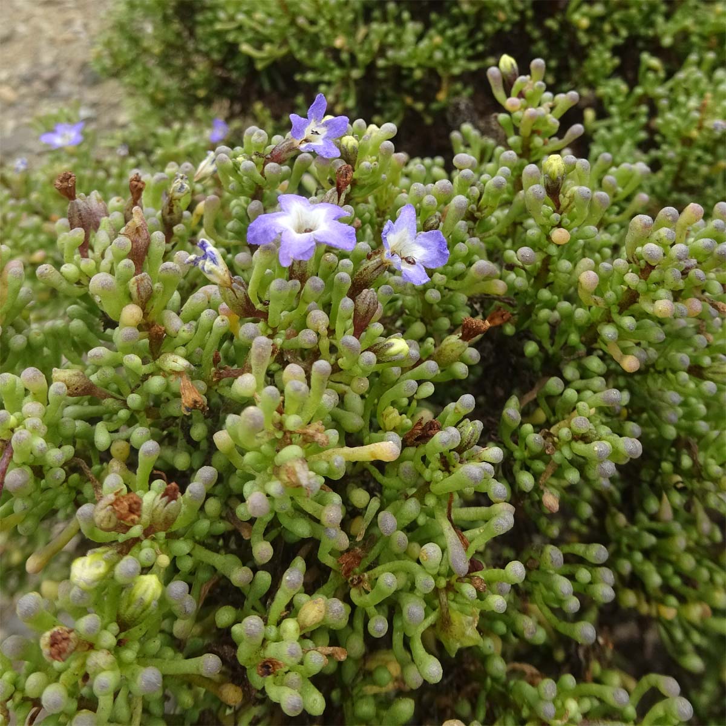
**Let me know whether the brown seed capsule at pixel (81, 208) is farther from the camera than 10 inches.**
no

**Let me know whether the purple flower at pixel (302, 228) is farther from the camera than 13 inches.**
no

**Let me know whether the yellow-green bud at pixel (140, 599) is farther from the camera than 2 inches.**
yes

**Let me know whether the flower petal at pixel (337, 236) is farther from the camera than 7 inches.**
no

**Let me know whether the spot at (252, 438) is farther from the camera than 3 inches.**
yes

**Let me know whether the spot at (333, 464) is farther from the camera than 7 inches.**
no

